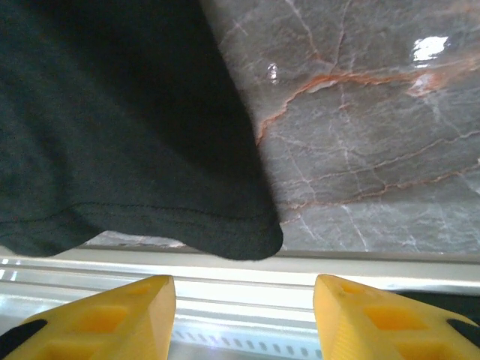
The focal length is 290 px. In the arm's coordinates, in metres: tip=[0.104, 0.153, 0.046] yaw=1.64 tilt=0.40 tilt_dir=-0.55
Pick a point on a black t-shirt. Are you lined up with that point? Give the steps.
Black t-shirt: at (127, 134)
Where the gripper would land: (256, 240)
Error right in the picture ~ -0.044 m
Error up in the picture ~ 0.035 m
Picture right, in the arm's axes = (cos(yaw), sin(yaw)) = (cos(1.64), sin(1.64)) = (-0.069, 0.998)
Picture up, in the arm's axes = (-sin(yaw), cos(yaw)) = (-0.998, -0.069)
Move = error right * picture right + error up * picture up = -0.044 * (-0.069, 0.998) + 0.035 * (-0.998, -0.069) = (-0.032, -0.046) m
Goal = tip + move = (0.104, 0.153) + (-0.032, -0.046) = (0.072, 0.107) m
Distance to move = sqrt((-0.032)**2 + (-0.046)**2) = 0.056 m
Lined up (within 0.02 m)? 0.056 >= 0.02, so no
